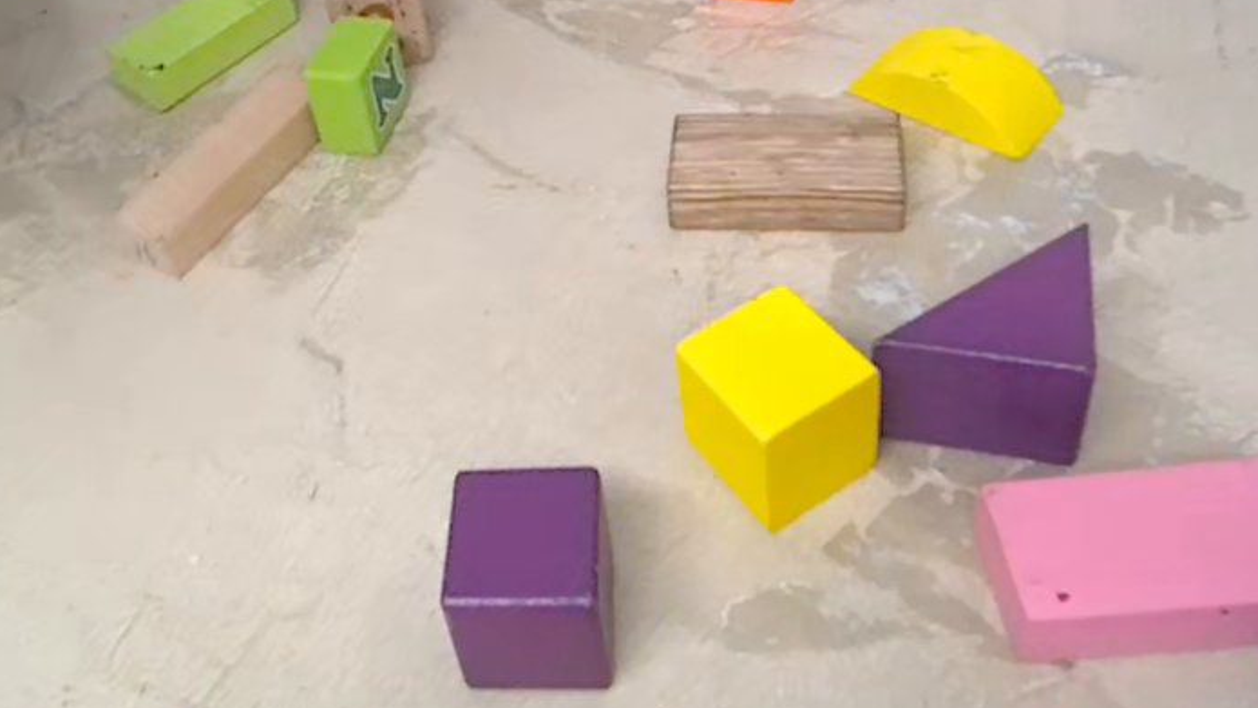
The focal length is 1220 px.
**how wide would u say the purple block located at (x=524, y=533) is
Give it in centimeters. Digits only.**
3.1

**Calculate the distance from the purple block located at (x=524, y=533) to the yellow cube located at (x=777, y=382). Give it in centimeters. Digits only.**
6.0

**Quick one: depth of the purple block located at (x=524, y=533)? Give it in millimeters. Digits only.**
236

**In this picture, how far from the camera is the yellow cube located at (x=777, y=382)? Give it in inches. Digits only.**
9.9

